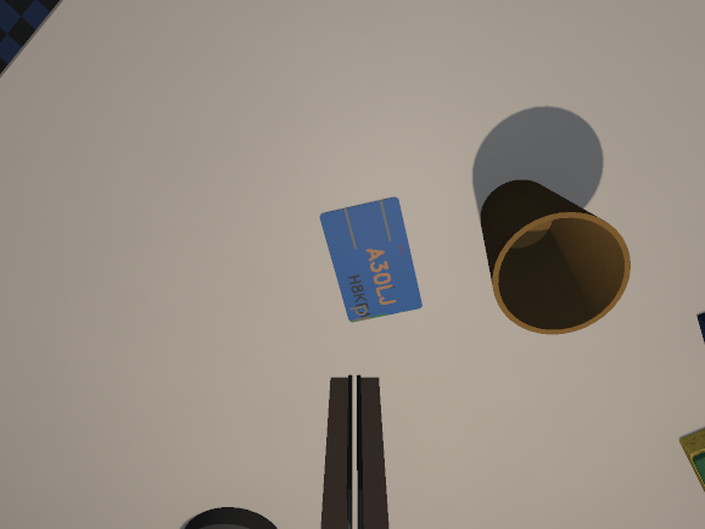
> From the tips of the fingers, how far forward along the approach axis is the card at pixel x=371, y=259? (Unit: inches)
9.9 inches
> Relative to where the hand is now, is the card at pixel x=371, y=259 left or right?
right
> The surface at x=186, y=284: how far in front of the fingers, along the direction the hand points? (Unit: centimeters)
25.3 centimeters
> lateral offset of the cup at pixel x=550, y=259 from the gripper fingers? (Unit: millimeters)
right 125 millimeters
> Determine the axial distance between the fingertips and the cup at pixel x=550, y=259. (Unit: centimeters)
22.3 centimeters
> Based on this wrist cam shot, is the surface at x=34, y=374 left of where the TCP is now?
yes
